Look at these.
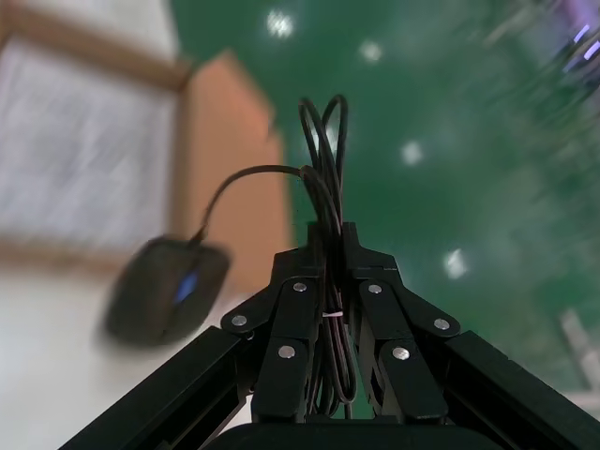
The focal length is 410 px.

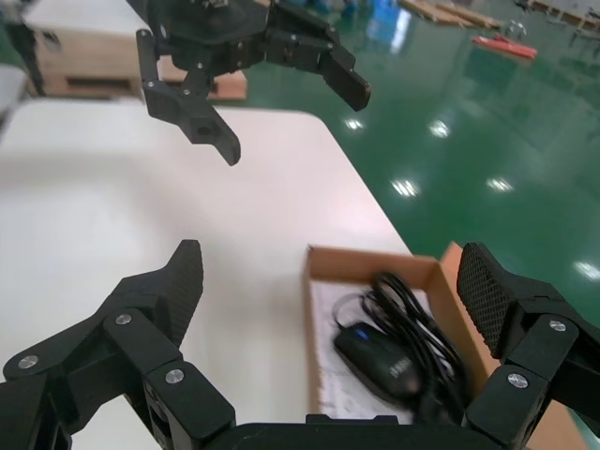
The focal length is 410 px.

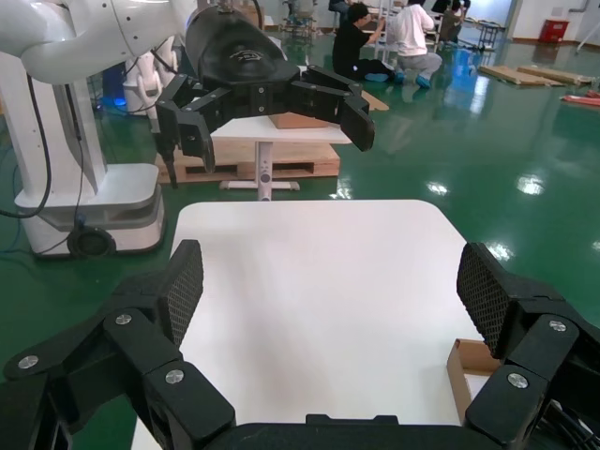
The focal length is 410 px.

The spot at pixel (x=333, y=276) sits 70.6 cm from the camera.
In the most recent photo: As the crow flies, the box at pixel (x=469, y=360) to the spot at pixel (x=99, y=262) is 178.3 cm.
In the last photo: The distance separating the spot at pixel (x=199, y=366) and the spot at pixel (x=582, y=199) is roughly 274.3 cm.
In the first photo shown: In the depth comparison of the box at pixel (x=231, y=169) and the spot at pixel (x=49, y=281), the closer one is the spot at pixel (x=49, y=281).
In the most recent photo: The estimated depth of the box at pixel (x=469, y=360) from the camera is 53.4 cm.
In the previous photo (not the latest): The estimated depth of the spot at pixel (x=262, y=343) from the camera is 44.6 cm.
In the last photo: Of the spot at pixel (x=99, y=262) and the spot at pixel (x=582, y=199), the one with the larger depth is the spot at pixel (x=582, y=199).
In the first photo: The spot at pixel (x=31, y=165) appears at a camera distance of 35.5 cm.
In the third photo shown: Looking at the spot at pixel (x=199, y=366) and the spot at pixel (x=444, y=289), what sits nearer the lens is the spot at pixel (x=199, y=366).
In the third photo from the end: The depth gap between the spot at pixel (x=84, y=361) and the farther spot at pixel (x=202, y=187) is 8.8 cm.
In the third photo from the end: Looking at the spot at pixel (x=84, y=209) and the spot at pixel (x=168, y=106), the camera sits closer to the spot at pixel (x=84, y=209).
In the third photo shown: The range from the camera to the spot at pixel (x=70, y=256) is 192.2 cm.
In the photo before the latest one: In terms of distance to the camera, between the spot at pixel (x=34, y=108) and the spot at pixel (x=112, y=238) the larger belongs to the spot at pixel (x=34, y=108).
